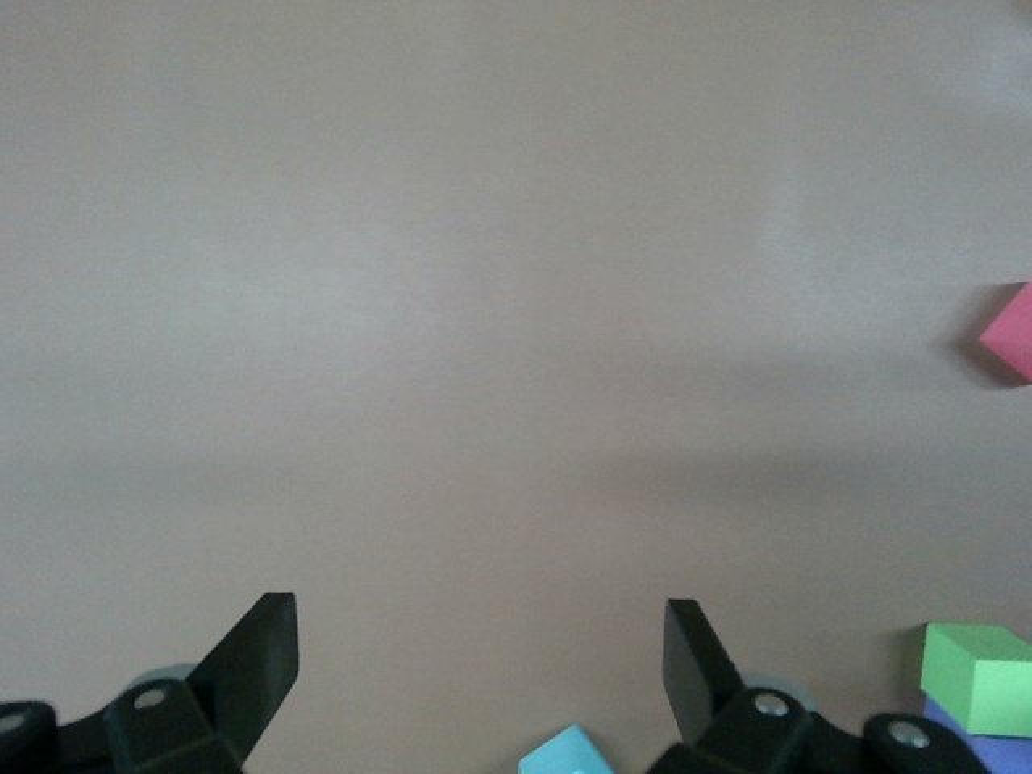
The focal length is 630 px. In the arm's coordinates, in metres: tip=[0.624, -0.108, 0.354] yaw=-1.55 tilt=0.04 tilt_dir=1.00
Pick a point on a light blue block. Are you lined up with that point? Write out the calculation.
Light blue block: at (557, 750)
Spot straight below the gripper: (522, 439)
Offset right in the picture ≈ 0.024 m
Offset up in the picture ≈ -0.266 m
Picture right, in the arm's axes = (cos(yaw), sin(yaw)) = (cos(-1.55), sin(-1.55)) = (0.021, -1.000)
Picture up, in the arm's axes = (-sin(yaw), cos(yaw)) = (1.000, 0.021)
Move = offset right × picture right + offset up × picture up = 0.024 × (0.021, -1.000) + (-0.266) × (1.000, 0.021) = (-0.265, -0.030) m
Goal = tip + move = (0.624, -0.108) + (-0.265, -0.030) = (0.359, -0.138) m
Distance to move = √((-0.265)² + (-0.030)²) = 0.267 m
Lined up (within 0.02 m)? 0.267 ≥ 0.02, so no
